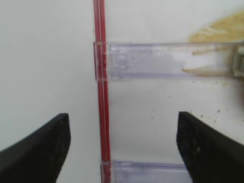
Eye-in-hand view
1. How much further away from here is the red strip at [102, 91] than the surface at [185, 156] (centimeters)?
9.7 cm.
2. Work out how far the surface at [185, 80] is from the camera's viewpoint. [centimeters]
19.2 cm.
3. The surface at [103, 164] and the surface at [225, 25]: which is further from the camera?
The surface at [103, 164].
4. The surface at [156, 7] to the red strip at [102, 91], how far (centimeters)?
10.1 cm.
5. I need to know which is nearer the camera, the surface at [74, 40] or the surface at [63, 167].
The surface at [74, 40].
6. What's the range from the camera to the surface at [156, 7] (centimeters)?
17.6 cm.
